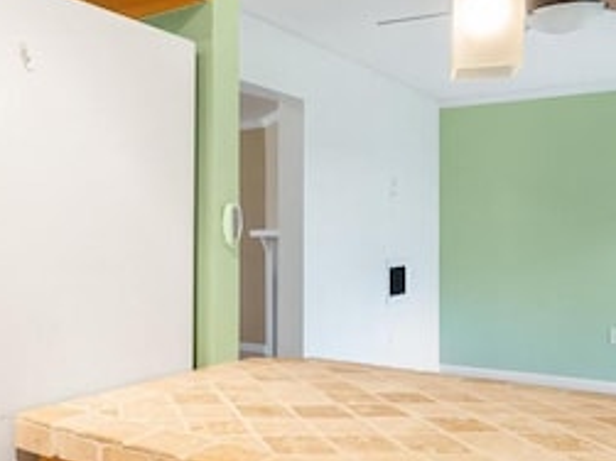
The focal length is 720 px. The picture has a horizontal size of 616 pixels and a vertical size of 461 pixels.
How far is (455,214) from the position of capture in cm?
739

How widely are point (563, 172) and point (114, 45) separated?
19.7 ft

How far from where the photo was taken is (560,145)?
7.03 metres

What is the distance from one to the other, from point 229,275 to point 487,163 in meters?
5.66

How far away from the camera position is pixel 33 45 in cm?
132

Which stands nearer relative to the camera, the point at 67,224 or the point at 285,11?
the point at 67,224

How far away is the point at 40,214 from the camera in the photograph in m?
1.34

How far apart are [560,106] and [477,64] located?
5.68 metres

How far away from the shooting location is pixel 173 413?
4.41 ft

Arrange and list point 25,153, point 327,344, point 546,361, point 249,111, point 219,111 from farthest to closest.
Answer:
point 546,361 > point 249,111 > point 327,344 > point 219,111 > point 25,153

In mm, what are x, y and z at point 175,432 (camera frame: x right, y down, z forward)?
(-228, 343, 1206)

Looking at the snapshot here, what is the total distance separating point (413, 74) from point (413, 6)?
6.19 feet

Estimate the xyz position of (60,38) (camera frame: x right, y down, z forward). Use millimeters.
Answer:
(-503, -395, 1389)

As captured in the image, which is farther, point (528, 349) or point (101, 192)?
point (528, 349)

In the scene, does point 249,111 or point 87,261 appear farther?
point 249,111

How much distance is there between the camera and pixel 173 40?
1.75 meters

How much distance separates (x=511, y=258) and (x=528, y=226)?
1.04 ft

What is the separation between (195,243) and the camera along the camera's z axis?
1.90 m

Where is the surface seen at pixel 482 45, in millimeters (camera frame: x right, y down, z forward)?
(348, -397, 1673)

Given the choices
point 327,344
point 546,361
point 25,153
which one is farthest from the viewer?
point 546,361

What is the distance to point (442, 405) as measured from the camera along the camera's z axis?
4.97 feet

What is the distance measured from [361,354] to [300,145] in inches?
71.0

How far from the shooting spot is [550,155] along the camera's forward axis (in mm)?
7052
